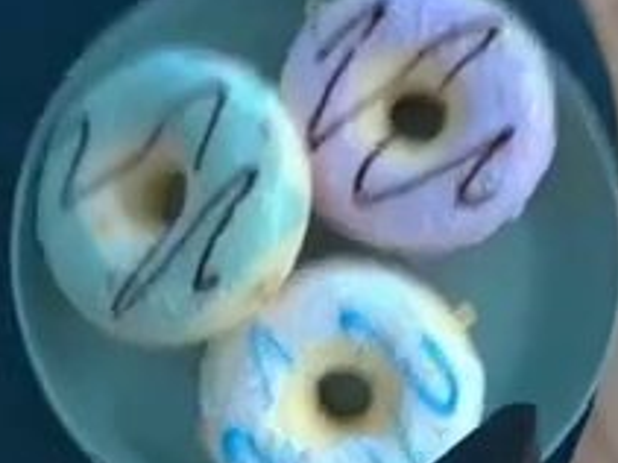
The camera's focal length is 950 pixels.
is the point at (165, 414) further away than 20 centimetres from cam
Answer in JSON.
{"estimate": true}

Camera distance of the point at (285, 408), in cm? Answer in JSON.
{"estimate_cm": 28.4}

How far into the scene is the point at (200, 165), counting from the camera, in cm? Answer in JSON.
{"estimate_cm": 28.5}

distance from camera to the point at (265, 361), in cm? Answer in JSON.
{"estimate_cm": 28.4}

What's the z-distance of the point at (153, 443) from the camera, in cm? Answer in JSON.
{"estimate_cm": 31.0}

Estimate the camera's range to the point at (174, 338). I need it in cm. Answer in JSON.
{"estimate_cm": 28.5}

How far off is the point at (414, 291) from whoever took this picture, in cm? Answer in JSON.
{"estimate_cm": 29.0}

